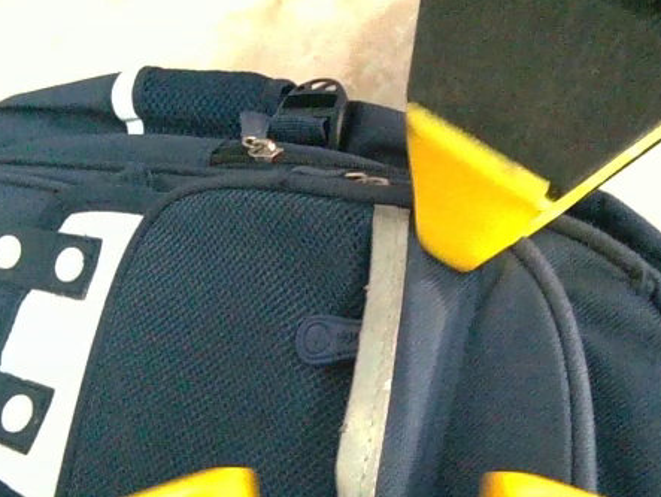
**what is distance of the spot at 449,73 to the camera
[cm]**
11.0 cm.

**what is distance of the spot at 379,121 to the camera
[cm]**
23.3 cm.

**what is distance of the spot at 525,48 to the camera
[cm]**
10.0 cm.

**what is distance of the spot at 26,324 to the camera
[cm]**
23.5 cm.

**what is distance of the spot at 566,44 to the camera
[cm]**
9.6 cm.

**what is distance of the spot at 509,215 to the camera
[cm]**
11.4 cm.

